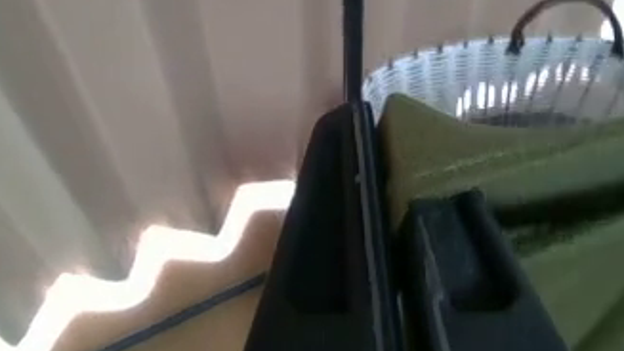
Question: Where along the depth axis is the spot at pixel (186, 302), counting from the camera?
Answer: 110.6 cm

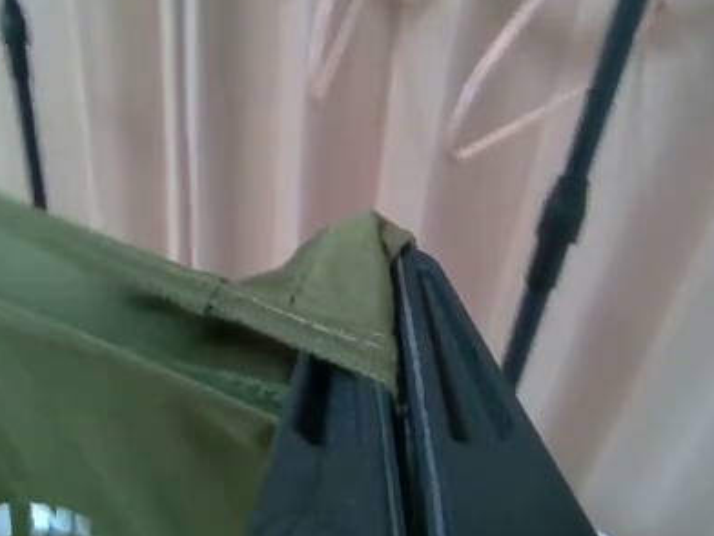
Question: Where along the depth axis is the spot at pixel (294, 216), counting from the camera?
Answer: 83.3 cm

